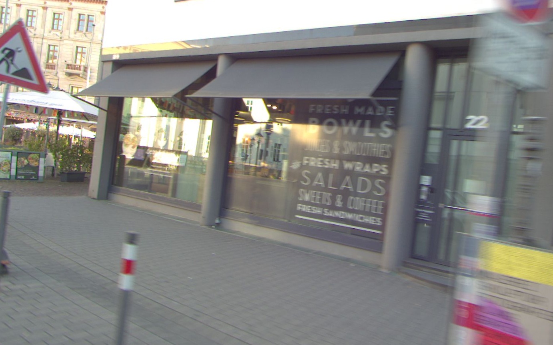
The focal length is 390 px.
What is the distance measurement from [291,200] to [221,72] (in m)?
3.34

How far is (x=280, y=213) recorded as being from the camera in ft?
27.7

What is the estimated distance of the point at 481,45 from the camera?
1281 millimetres

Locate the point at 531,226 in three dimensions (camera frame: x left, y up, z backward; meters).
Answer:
(-1.69, -0.35, -2.48)

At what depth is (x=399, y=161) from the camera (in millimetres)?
6694

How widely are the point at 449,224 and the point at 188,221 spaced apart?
605cm

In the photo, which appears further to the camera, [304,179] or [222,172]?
[222,172]

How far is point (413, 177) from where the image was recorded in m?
6.68

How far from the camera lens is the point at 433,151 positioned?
689cm

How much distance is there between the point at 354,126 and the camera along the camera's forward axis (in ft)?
25.0

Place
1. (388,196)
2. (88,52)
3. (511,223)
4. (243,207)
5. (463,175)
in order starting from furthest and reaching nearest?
1. (88,52)
2. (243,207)
3. (388,196)
4. (463,175)
5. (511,223)

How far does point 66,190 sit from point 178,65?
5544 millimetres

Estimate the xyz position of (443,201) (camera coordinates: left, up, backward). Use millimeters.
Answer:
(-2925, -488, -6708)

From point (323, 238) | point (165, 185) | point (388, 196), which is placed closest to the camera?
point (388, 196)

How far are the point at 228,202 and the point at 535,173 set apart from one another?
7.47 m

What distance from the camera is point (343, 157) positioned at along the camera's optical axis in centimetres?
770

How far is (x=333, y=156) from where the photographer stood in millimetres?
7828

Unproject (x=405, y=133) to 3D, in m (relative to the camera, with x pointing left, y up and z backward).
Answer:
(-2.22, 0.64, -6.62)

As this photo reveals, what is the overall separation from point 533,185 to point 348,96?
13.2 feet

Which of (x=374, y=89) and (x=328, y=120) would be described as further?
(x=328, y=120)

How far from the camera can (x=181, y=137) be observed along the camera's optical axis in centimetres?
5795

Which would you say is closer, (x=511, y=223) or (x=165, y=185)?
(x=511, y=223)

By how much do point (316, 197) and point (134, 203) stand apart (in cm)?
576
